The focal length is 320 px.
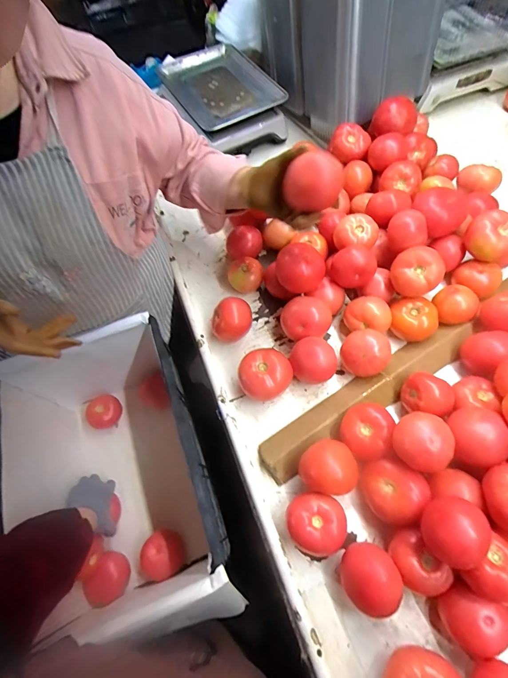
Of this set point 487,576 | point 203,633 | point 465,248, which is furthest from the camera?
point 465,248

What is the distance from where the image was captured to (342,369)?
1.976 feet

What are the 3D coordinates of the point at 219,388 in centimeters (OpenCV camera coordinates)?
(-6.2, 8.7, 57.8)

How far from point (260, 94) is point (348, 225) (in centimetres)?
44.0

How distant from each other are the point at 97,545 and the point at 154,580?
12.5cm

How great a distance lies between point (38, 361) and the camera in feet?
2.07

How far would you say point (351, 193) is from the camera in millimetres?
736

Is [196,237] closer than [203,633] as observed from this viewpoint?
No

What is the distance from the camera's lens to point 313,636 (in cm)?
42.8

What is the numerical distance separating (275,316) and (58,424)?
55.2 cm

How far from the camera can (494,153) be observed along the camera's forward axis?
0.81m

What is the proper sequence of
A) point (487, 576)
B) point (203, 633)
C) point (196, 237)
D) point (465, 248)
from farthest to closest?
point (196, 237)
point (465, 248)
point (203, 633)
point (487, 576)

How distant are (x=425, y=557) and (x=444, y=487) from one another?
0.10m

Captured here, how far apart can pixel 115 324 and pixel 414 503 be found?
0.58 meters

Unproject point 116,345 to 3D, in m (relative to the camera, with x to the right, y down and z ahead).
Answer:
(-0.283, 0.014, 0.670)

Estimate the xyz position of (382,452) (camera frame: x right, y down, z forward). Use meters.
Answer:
(0.192, 0.169, 0.484)

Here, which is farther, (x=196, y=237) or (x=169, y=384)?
(x=196, y=237)

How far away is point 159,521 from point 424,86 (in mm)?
1227

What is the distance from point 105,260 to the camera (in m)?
0.50

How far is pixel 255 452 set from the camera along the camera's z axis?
0.55 metres

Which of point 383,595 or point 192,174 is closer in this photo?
point 383,595

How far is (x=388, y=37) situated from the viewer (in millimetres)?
676

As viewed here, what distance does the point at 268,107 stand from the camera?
758 millimetres
